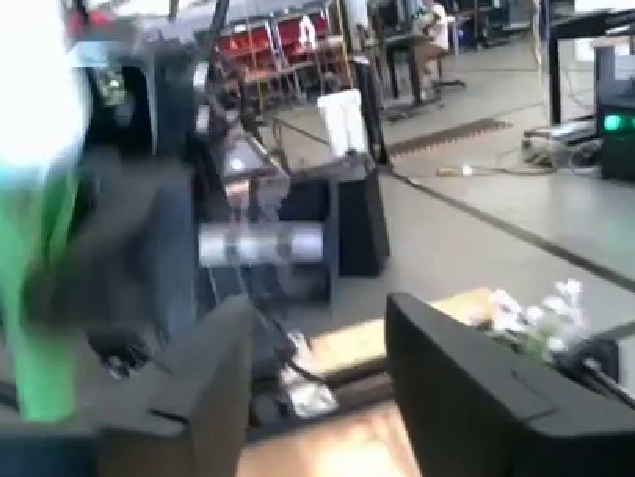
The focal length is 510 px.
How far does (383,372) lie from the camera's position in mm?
729

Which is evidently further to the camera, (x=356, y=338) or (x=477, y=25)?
(x=477, y=25)

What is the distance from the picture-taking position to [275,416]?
0.662m

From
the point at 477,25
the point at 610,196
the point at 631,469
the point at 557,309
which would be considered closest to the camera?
the point at 631,469

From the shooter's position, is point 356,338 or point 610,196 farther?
point 610,196

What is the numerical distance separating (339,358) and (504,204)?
312.4 cm

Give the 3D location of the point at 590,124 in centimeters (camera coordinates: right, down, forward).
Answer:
(209.8, -88.2, 416.6)

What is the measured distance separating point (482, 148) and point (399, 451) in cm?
459.7

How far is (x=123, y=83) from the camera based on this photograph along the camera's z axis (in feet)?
0.647

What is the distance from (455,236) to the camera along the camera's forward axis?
3286mm

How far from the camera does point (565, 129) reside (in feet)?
14.097

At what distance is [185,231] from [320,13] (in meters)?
5.512

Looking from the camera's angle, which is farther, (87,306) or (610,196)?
(610,196)

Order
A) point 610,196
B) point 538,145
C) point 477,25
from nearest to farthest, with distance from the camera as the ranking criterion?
1. point 610,196
2. point 538,145
3. point 477,25

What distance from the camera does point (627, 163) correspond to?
3.526 meters

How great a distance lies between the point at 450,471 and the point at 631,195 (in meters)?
3.784

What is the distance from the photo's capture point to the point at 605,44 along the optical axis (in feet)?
11.845

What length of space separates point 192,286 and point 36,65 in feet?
0.306

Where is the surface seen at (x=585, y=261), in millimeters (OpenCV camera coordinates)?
(1328, 113, 2690)

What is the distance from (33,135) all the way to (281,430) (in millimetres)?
616

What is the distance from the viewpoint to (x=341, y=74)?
5.389 metres

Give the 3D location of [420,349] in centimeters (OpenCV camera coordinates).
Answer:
(1.7, 1.9, 8.9)

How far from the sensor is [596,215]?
316.0 centimetres
